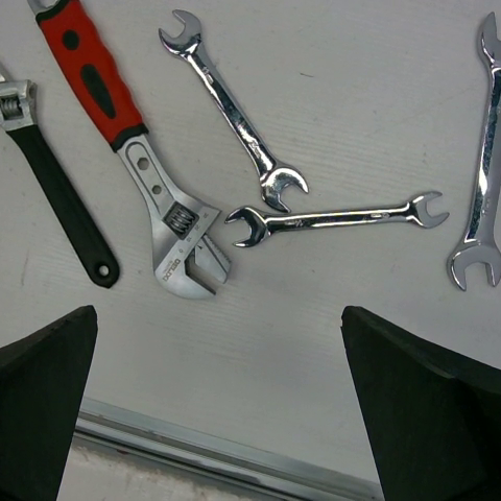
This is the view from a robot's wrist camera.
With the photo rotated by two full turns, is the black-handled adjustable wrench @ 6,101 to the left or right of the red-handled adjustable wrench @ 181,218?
left
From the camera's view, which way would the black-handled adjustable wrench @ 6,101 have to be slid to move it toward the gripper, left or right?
right
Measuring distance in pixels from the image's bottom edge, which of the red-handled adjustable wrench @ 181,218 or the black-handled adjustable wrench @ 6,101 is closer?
the red-handled adjustable wrench
